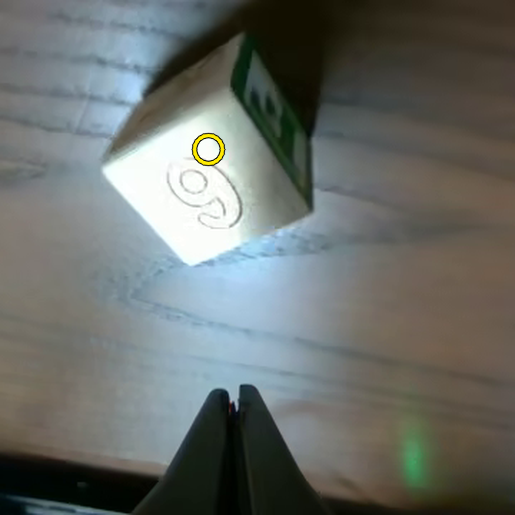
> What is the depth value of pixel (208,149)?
0.078 metres
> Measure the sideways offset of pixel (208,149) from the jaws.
left: 0.003 metres
